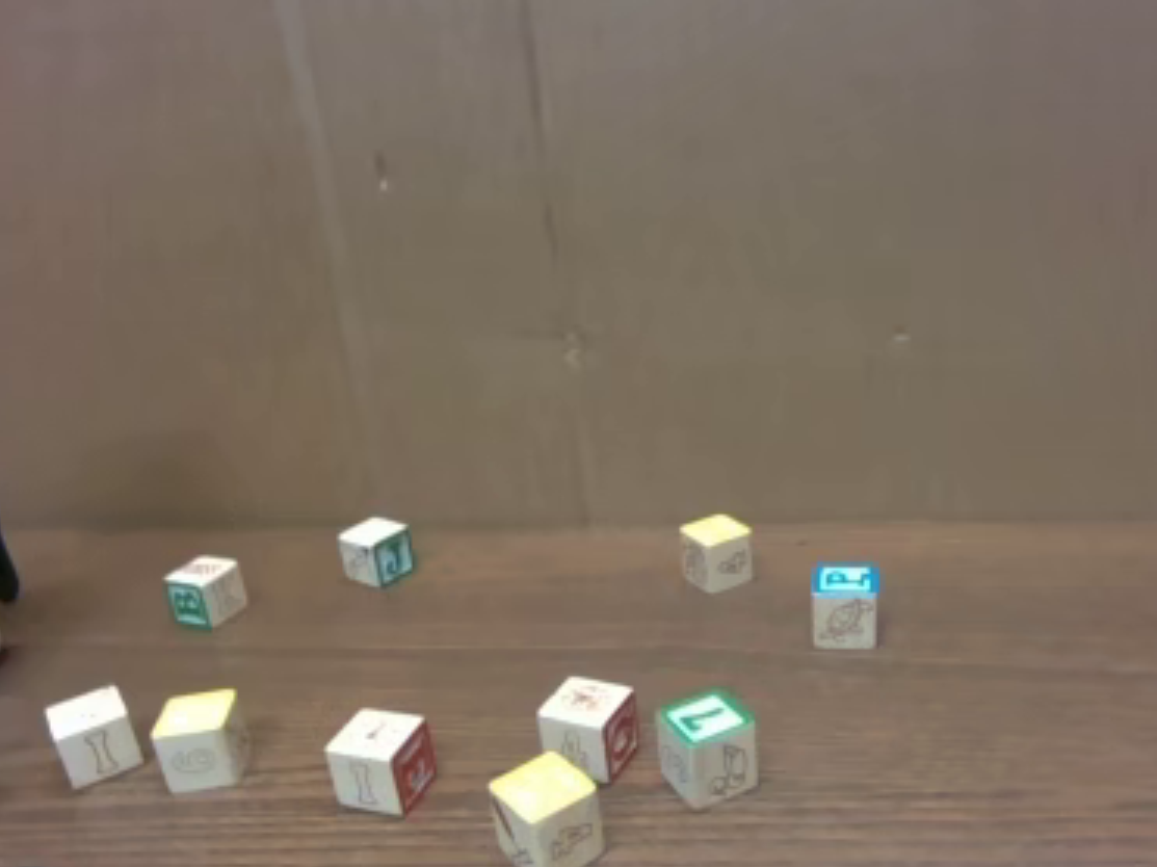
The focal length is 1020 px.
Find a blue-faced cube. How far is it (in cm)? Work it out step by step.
Location: (843, 581)
Edges: (845, 566), (845, 647)
Span in the image = 647 − 566 = 81 px
Physical span ≈ 3.9 cm
Distance from the camera = focal length × physical span ÷ span in the image = 1020 × 3.9 ÷ 81 = 49.1 cm
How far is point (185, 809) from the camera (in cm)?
42.5
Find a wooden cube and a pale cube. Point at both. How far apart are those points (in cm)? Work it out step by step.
Wooden cube: at (544, 793), depth ≈ 36.3 cm
Pale cube: at (587, 718), depth ≈ 40.4 cm
Gap in the image plane ≈ 2.5 cm
Depth gap = 40.4 − 36.3 = 4.1 cm
Straight-line distance = √(gap in the image plane² + depth gap²) = √(2.5² + 4.1²) = 4.8 cm
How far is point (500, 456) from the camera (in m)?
0.657
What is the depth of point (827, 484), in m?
0.617
